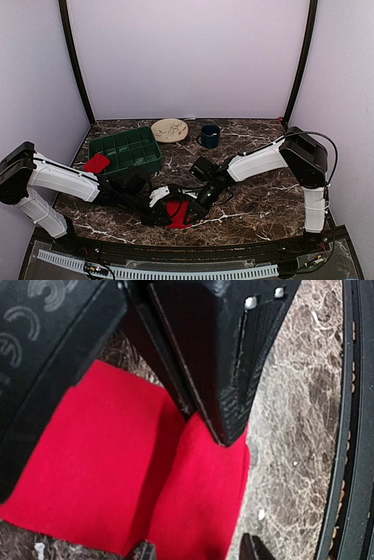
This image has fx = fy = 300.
From the fingertips, the distance to the sock @ x=119, y=459 comes to 2 inches.
